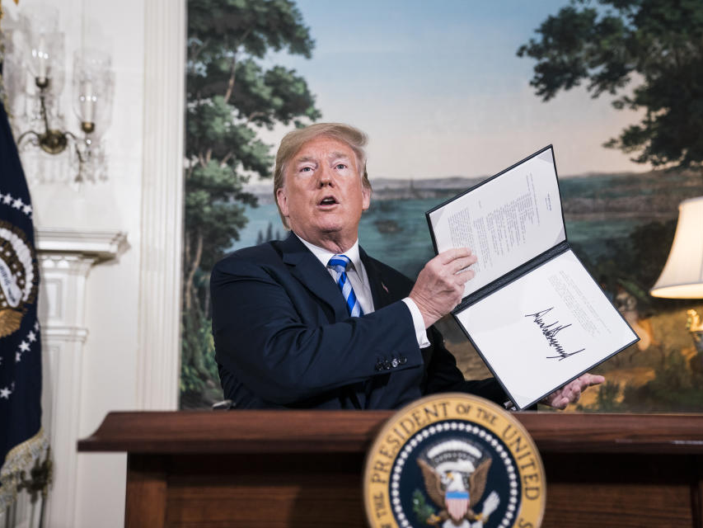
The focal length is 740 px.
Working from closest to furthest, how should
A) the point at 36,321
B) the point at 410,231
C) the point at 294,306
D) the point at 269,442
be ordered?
the point at 269,442 < the point at 294,306 < the point at 36,321 < the point at 410,231

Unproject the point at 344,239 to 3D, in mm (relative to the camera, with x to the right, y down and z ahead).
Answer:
(-20, -67, 2023)

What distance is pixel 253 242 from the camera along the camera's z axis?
4.26 metres

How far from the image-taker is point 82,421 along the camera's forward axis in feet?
13.0

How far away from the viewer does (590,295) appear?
1522 mm

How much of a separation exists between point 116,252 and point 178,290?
0.40 meters

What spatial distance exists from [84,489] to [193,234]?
149cm

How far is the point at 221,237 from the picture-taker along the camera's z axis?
4.25m

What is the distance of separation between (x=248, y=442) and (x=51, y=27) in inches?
149

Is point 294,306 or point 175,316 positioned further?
point 175,316

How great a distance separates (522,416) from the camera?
1.09 m

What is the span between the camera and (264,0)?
444 centimetres

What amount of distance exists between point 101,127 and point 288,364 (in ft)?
10.6

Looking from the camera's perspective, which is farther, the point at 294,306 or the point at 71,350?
the point at 71,350

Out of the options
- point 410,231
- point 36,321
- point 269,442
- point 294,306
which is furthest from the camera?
point 410,231

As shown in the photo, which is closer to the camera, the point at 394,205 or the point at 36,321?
the point at 36,321

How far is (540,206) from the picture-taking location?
4.97 feet

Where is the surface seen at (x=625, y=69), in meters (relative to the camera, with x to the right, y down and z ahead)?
(1.67, -1.18, 4.49)

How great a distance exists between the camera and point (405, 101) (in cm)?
450

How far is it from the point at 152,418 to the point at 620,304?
367cm

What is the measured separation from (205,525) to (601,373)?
350 cm

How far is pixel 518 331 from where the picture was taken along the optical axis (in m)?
1.49

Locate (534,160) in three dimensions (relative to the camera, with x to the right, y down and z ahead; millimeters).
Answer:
(366, -207, 1478)
